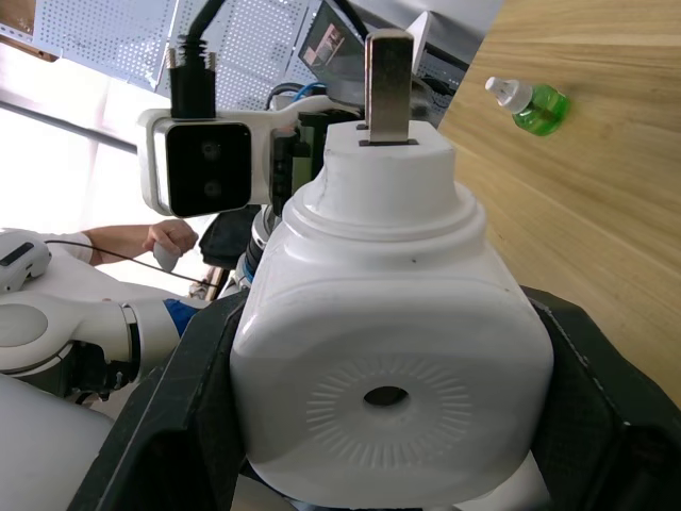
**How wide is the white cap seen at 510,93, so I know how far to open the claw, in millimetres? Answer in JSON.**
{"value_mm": 26}

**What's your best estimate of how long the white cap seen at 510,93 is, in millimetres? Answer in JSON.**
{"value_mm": 45}

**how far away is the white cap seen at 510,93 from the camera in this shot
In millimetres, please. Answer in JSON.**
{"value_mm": 403}

